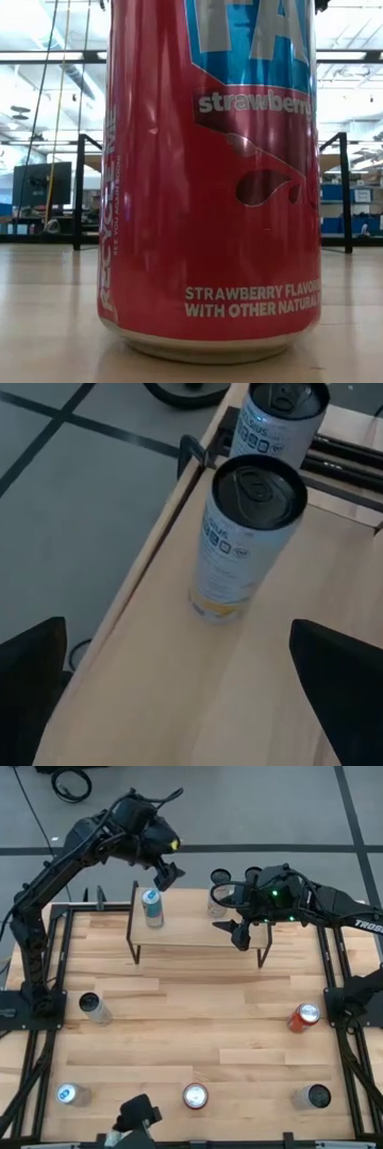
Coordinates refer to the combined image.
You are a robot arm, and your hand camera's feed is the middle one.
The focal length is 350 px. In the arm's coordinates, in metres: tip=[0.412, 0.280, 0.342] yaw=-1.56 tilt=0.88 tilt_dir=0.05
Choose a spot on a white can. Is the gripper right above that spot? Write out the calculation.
White can: pixel (240, 534)
Where the gripper would land: (180, 725)
Gap right in the picture ≈ 0.034 m
Gap up in the picture ≈ 0.078 m
Picture right, in the arm's axes = (cos(yaw), sin(yaw)) = (cos(-1.56), sin(-1.56)) = (0.011, -1.000)
Picture up, in the arm's axes = (-sin(yaw), cos(yaw)) = (1.000, 0.011)
Move = gap right × picture right + gap up × picture up = 0.034 × (0.011, -1.000) + 0.078 × (1.000, 0.011) = (0.078, -0.033) m
Target = tip + move = (0.412, 0.280) + (0.078, -0.033) = (0.490, 0.247) m
Length of the move = √(0.078² + (-0.033)²) = 0.085 m
Lined up (within 0.02 m)? 0.085 ≥ 0.02, so no
